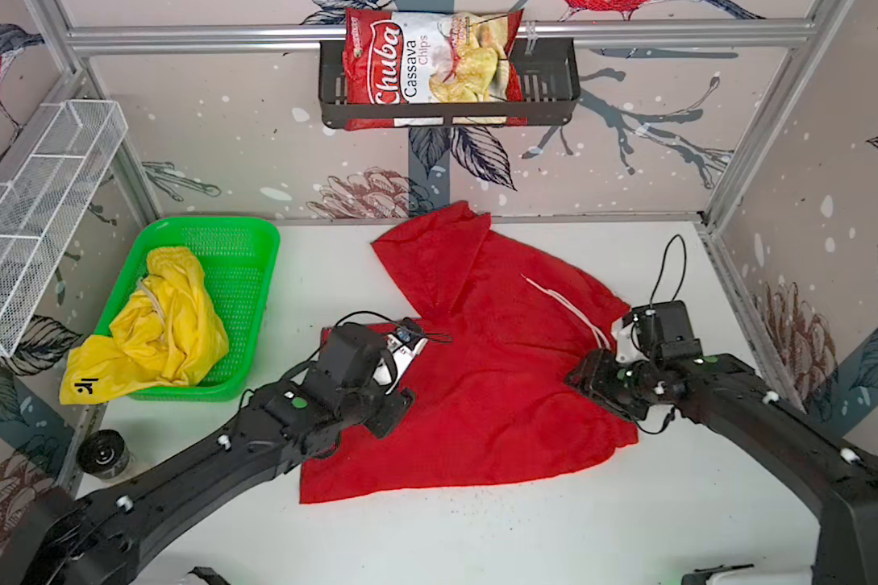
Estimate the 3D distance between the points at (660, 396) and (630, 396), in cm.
10.1
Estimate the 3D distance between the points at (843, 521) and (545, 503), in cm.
47.8
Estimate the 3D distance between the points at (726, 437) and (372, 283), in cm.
68.5
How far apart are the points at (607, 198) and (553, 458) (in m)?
0.61
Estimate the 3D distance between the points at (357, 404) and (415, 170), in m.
0.62
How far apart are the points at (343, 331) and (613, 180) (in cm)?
79.6
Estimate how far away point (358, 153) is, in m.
1.15
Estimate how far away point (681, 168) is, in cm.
118.7
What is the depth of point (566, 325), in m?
1.05
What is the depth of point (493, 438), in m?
0.91
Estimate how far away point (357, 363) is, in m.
0.63
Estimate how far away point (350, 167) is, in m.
1.18
